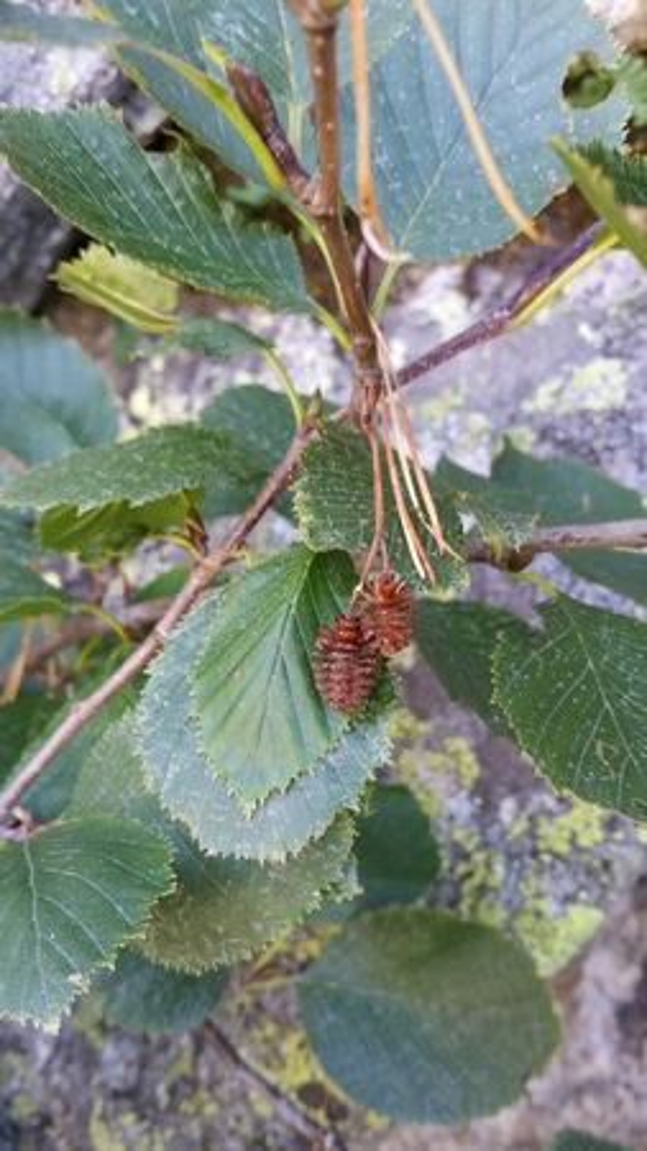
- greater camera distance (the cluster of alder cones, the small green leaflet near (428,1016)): the small green leaflet
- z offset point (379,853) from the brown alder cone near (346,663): 10.4cm
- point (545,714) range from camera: 24.6cm
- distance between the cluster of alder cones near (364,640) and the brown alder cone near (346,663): 0.4cm
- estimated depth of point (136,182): 24.8cm
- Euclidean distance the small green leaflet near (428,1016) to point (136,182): 17.5cm
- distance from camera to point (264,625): 24.4cm
